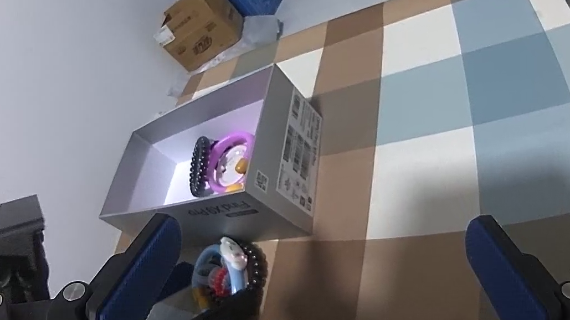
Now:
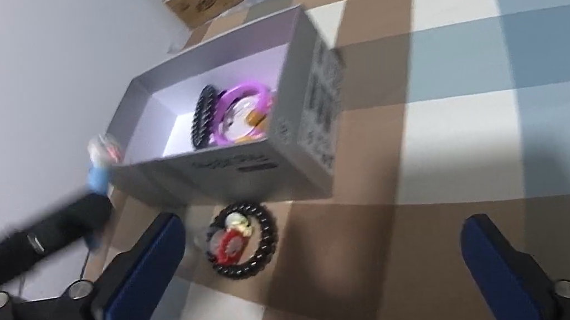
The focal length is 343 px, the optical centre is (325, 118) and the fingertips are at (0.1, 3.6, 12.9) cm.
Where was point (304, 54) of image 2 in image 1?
[280, 109]
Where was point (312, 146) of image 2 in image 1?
[289, 192]
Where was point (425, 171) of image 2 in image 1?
[394, 208]
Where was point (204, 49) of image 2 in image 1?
[195, 105]
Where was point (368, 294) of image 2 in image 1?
[345, 318]
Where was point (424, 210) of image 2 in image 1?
[392, 243]
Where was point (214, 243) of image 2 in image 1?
[212, 278]
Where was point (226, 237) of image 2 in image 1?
[222, 272]
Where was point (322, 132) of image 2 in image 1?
[299, 178]
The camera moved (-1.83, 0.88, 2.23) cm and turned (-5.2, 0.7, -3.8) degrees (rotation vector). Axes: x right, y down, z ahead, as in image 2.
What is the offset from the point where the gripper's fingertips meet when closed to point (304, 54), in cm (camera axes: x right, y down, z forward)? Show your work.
Same point in image 1: (280, 109)
Lens distortion: small
Without the rotation = (280, 109) rotated by (5.2, -0.7, 3.8) degrees = (277, 75)
Parallax in x = 277 - 304 = -27 px
Pixels from centre = 277 - 325 = -48 px
Depth = (focal length * move right - pixels from centre * move ahead) / parallax = (343 * (-1.83) - (-48) * 2.23) / (-27) = (-627.69 - (-107.04)) / (-27) = -520.65 / (-27) = 19.3 cm
Right of the camera = (x - centre x) * depth / focal length = (304 - 325) * 19.3 / 343 = -1.2 cm
Down from the camera = (y - centre y) * depth / focal length = (54 - 118) * 19.3 / 343 = -3.6 cm
Offset = (right, down, depth) - fingertips = (-1.2, -3.6, 19.3) - (0.1, 3.6, 12.9) = (-1.3, -7.2, 6.4) cm
If I closed now, would that point be between the fingertips? no
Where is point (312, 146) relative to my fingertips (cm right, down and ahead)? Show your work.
Same point in image 1: (289, 192)
Lens distortion: small
Without the rotation = (289, 192) rotated by (5.2, -0.7, 3.8) degrees = (282, 157)
Parallax in x = 282 - 312 = -30 px
Pixels from centre = 282 - 325 = -43 px
Depth = (focal length * move right - pixels from centre * move ahead) / parallax = (343 * (-1.83) - (-43) * 2.23) / (-30) = (-627.69 - (-95.89)) / (-30) = -531.8 / (-30) = 17.7 cm
Right of the camera = (x - centre x) * depth / focal length = (312 - 325) * 17.7 / 343 = -0.7 cm
Down from the camera = (y - centre y) * depth / focal length = (146 - 118) * 17.7 / 343 = 1.4 cm
Offset = (right, down, depth) - fingertips = (-0.7, 1.4, 17.7) - (0.1, 3.6, 12.9) = (-0.8, -2.2, 4.8) cm
If I closed now, would that point be between the fingertips? no
